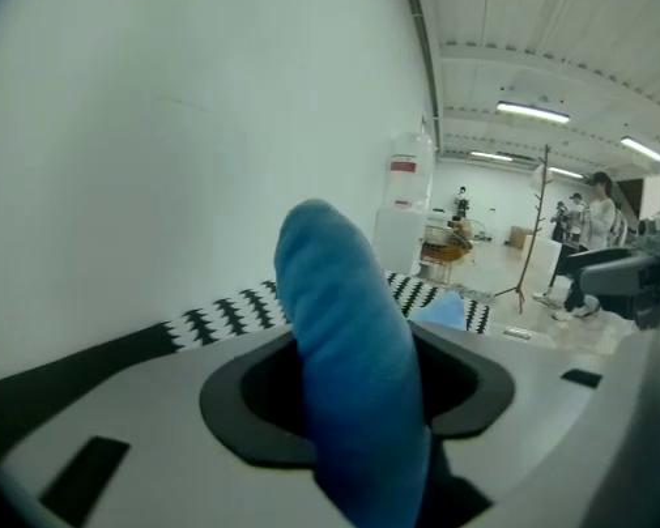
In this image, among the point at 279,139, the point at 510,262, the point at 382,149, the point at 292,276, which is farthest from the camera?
the point at 510,262

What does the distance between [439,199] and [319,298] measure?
22.439 feet

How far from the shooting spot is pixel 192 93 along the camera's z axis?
0.22 m

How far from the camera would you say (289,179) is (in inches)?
19.02

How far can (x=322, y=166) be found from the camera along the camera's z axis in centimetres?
57.9

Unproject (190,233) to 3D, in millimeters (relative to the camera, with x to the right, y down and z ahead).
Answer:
(-249, -46, 316)

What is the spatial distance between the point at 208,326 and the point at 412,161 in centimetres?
120.5

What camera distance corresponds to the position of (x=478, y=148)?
392.3 cm

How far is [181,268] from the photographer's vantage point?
1.039 feet

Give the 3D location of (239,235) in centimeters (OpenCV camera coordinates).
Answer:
(-19.5, -5.6, 41.0)

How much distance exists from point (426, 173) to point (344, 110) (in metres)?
0.75

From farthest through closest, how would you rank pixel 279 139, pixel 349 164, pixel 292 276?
pixel 349 164
pixel 279 139
pixel 292 276

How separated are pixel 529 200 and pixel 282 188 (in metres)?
7.36

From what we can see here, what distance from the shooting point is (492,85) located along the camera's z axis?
1.58 m

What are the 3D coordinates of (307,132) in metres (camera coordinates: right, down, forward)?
(-0.071, -0.363, 0.477)

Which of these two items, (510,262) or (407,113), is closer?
(407,113)

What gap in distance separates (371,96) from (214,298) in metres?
1.00

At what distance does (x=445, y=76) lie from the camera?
70.03 inches

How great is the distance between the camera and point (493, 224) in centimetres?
496.4

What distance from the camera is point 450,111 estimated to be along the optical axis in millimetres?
2741

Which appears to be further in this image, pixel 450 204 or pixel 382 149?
pixel 450 204

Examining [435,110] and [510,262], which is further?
[510,262]

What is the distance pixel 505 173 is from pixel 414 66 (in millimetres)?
5679
